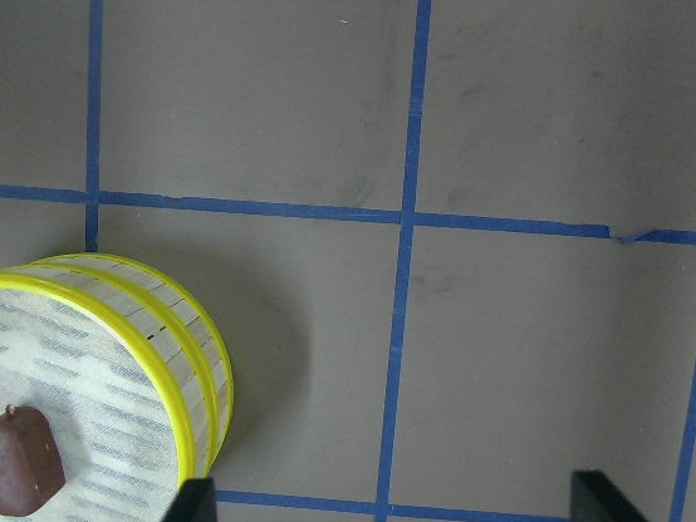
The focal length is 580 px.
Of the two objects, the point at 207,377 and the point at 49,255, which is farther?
the point at 49,255

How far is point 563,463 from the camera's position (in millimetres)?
460

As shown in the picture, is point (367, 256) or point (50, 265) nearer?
point (50, 265)

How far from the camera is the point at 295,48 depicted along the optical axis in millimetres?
430

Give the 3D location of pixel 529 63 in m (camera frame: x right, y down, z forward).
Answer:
(0.132, -0.144, 0.424)

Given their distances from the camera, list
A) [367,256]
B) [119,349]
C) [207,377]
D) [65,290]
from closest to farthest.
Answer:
[65,290], [119,349], [207,377], [367,256]

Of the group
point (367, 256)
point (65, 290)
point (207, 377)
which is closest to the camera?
point (65, 290)

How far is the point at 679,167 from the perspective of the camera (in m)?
0.429

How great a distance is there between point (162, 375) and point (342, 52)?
0.260 meters

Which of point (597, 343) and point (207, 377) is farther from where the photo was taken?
point (597, 343)

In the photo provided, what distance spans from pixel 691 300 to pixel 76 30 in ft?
1.664

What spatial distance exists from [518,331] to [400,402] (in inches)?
4.23

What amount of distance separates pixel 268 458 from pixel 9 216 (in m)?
0.280

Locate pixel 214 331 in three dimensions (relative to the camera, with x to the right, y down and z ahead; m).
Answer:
(-0.104, 0.055, 0.449)

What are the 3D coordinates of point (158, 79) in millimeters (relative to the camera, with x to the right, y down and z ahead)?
(-142, -136, 437)

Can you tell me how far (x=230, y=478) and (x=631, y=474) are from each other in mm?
322

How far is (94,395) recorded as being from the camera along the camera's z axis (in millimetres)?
379

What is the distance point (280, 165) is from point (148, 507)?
25.7 centimetres

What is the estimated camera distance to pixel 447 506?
46.8 cm

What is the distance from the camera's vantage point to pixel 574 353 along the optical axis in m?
0.449

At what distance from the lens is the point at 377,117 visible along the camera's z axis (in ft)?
1.422

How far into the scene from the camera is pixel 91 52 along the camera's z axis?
43.7 cm

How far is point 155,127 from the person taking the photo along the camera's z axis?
17.38 inches
